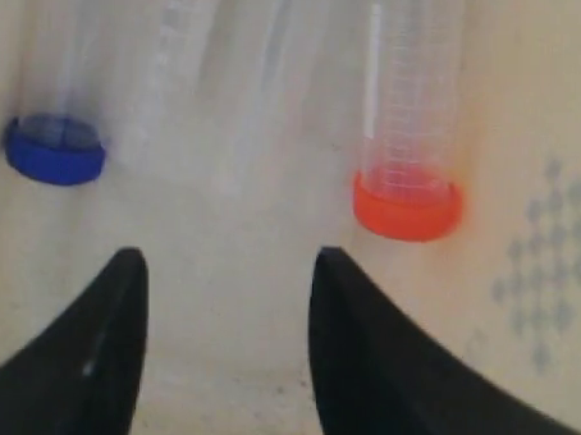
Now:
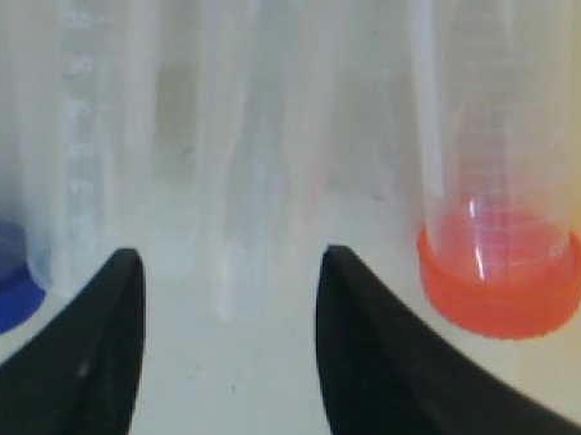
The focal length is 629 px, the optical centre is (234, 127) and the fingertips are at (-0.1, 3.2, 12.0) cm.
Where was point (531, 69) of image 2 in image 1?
[436, 68]
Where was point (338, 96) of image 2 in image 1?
[319, 68]
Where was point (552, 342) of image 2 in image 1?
[430, 249]
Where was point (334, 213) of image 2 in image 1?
[303, 151]
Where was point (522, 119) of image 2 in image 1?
[427, 98]
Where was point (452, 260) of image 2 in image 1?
[373, 183]
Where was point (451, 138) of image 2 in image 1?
[383, 103]
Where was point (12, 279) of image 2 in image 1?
[88, 147]
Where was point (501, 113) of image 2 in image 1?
[415, 92]
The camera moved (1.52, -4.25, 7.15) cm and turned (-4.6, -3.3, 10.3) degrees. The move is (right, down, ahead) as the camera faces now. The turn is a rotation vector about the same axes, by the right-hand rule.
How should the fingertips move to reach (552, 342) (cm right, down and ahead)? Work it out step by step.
In image 1: (430, 249)
Lens distortion: small
Without the rotation = (430, 249) rotated by (4.6, 3.3, -10.3) degrees = (483, 159)
Parallax in y = 159 - 342 = -183 px
Pixels from centre = 159 - 127 = 32 px
Depth = (focal length · move down - pixels from centre · move ahead) / parallax = (629 · (-4.25) - 32 · 7.15) / (-183) = (-2673.25 - 228.8) / (-183) = -2902.05 / (-183) = 15.9 cm
Right of the camera = (x - centre x) · depth / focal length = (552 - 234) · 15.9 / 629 = 8.0 cm
Down from the camera = (y - centre y) · depth / focal length = (342 - 127) · 15.9 / 629 = 5.4 cm
Offset = (right, down, depth) - fingertips = (8.0, 5.4, 15.9) - (-0.1, 3.2, 12.0) = (8.1, 2.2, 3.9) cm
Would the fingertips close on that exact spot? no
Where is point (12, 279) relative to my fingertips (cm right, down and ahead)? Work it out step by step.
In image 1: (88, 147)
Lens distortion: small
Without the rotation = (88, 147) rotated by (4.6, 3.3, -10.3) degrees = (127, 119)
Parallax in y = 119 - 279 = -160 px
Pixels from centre = 119 - 127 = -8 px
Depth = (focal length · move down - pixels from centre · move ahead) / parallax = (629 · (-4.25) - (-8) · 7.15) / (-160) = (-2673.25 - (-57.2)) / (-160) = -2616.05 / (-160) = 16.4 cm
Right of the camera = (x - centre x) · depth / focal length = (12 - 234) · 16.4 / 629 = -5.8 cm
Down from the camera = (y - centre y) · depth / focal length = (279 - 127) · 16.4 / 629 = 4.0 cm
Offset = (right, down, depth) - fingertips = (-5.8, 4.0, 16.4) - (-0.1, 3.2, 12.0) = (-5.7, 0.8, 4.4) cm
Would the fingertips close on that exact spot? no
